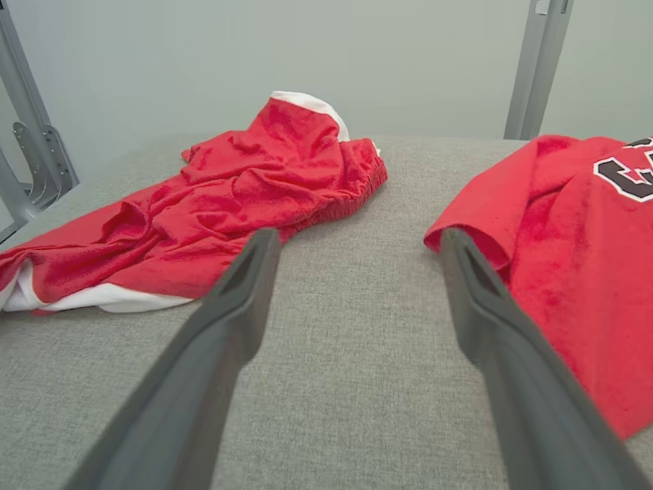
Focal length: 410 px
1. Pixel column 314, row 66 is how far from the camera? A rough figure will do.
73cm
2. the depth at pixel column 639, row 290? A rough figure will do.
22cm
3. How far back from the lens is pixel column 232, row 489? A rough figure will do.
19cm
